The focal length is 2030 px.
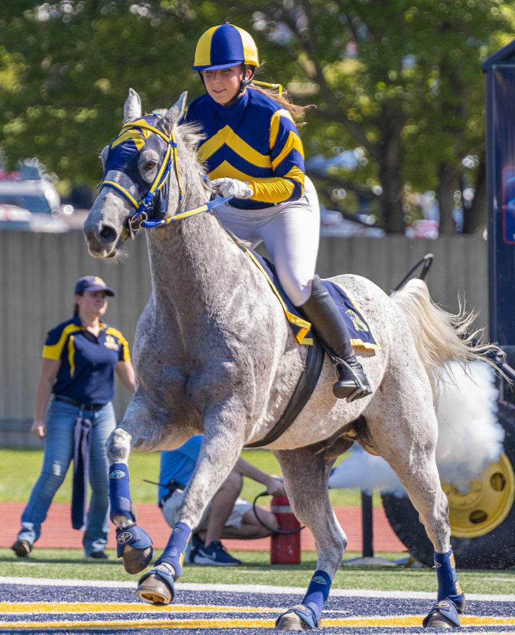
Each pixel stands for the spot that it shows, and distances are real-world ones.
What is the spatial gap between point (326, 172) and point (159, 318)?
30.1 meters

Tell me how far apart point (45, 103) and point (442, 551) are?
2354 centimetres

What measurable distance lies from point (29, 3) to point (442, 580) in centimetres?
2261

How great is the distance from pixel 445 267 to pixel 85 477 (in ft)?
48.0

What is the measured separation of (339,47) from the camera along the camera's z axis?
106 ft

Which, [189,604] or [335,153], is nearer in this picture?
[189,604]

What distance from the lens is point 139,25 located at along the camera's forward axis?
32719mm

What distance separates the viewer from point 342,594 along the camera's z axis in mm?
12633

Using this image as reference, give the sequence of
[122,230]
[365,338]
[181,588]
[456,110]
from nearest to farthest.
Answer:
[122,230] → [365,338] → [181,588] → [456,110]

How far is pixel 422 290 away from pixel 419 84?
20.6 metres

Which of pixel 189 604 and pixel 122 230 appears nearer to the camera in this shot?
pixel 122 230

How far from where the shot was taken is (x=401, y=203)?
34844 millimetres

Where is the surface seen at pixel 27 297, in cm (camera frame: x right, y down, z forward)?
(-341, -30, 3016)

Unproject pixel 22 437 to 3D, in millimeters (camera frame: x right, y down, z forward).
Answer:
(-3458, 1762, 29859)

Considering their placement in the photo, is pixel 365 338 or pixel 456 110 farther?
pixel 456 110

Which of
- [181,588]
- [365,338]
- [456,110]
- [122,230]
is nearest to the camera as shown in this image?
[122,230]

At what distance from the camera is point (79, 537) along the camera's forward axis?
19.5m

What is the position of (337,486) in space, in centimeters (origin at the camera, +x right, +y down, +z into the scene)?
(63, 133, 1595)

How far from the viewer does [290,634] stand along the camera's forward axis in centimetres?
976

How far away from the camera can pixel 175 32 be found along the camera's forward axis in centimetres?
3316

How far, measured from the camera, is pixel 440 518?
11156 mm

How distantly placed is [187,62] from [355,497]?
9.54m

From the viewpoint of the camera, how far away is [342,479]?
15.9 m
